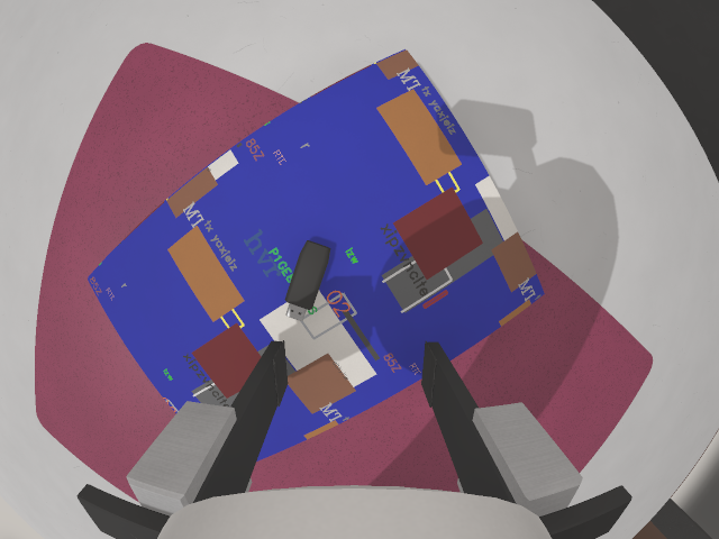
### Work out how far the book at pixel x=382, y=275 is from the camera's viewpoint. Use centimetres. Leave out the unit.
14.3

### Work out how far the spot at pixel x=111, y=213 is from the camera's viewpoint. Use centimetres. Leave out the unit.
15.8

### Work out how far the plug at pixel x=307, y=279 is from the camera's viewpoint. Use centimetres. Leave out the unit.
13.3

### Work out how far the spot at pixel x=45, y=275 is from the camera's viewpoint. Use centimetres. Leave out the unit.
15.9

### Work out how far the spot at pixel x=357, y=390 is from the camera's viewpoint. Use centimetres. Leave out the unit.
15.1

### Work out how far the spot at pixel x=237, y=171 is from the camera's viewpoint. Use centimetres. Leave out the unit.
13.2

